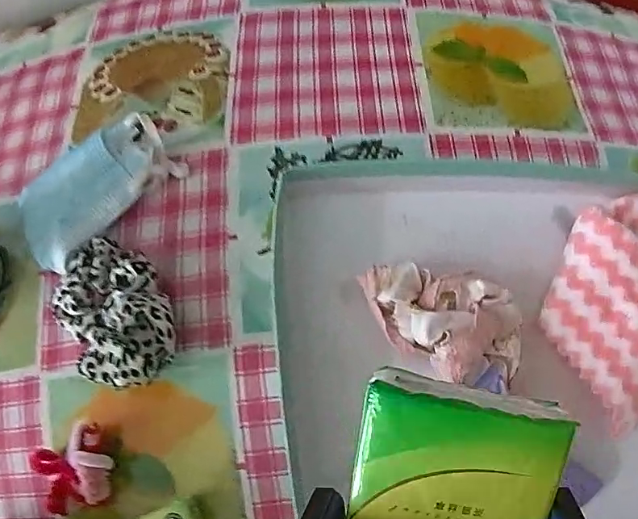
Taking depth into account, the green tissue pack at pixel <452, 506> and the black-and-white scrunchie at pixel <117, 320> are 18.6 centimetres apart.
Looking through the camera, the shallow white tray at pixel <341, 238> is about 27.5 centimetres away.
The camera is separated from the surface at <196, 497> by 23.0 centimetres.
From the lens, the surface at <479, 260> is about 27.1 centimetres away.
